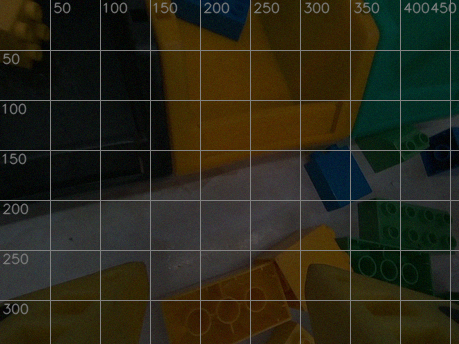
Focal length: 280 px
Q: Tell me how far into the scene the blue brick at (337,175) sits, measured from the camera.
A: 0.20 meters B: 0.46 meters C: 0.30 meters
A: A
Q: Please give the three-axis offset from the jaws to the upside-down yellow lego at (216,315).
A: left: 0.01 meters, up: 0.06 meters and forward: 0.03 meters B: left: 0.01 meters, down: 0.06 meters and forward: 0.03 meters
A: B
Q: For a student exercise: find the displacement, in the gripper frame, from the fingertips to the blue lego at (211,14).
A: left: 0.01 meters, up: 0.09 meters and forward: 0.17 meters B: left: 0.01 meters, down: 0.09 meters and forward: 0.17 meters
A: A
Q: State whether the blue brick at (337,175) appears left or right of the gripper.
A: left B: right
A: B
